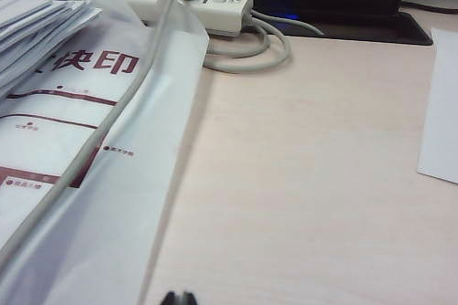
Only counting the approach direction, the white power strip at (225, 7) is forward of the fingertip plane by 42.2 cm.
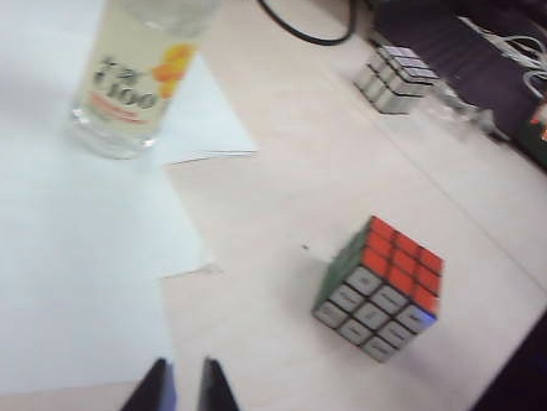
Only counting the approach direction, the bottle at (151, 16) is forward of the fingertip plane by 25.8 cm.
